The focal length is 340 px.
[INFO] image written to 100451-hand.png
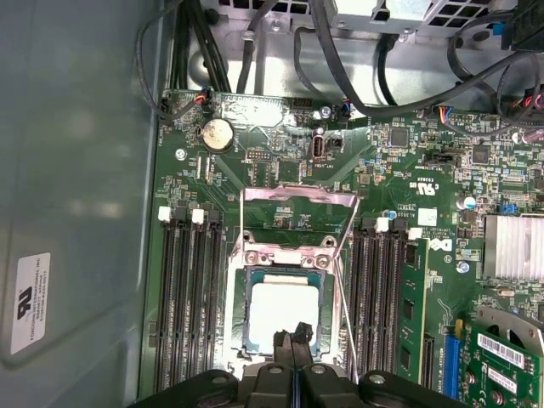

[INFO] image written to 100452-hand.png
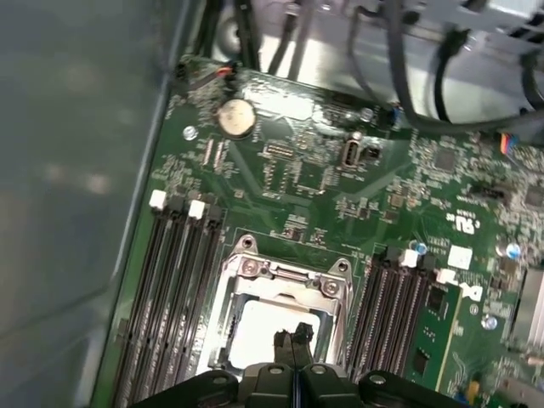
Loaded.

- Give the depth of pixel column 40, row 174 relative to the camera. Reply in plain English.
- Depth: 4.0 inches.
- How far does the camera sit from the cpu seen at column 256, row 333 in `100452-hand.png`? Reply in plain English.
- It's 7.2 inches away.
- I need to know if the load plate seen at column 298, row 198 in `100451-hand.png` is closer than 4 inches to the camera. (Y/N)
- N.
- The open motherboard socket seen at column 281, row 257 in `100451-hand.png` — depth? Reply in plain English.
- 8.7 inches.
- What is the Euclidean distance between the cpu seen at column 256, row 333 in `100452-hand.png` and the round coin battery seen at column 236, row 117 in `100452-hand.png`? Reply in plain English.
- Just about 4.7 inches.
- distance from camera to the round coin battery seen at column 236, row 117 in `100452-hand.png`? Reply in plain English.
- Its depth is about 7.3 inches.
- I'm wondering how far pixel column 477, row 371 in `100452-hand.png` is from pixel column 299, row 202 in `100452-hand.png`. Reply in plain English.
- Estimated: 5.8 inches.
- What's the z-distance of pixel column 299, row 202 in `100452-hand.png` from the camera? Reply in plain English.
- Its depth is about 7.6 inches.
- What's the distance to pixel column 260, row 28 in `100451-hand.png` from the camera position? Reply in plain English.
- 9.6 inches or so.
